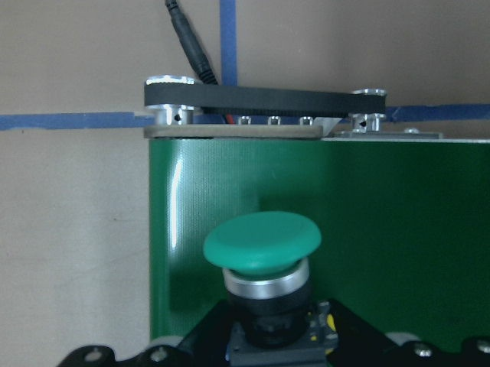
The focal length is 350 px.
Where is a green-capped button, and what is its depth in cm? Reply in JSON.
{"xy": [262, 242], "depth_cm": 12.3}
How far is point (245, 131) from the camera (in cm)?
15.7
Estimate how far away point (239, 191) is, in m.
0.158
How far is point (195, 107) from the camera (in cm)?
16.0
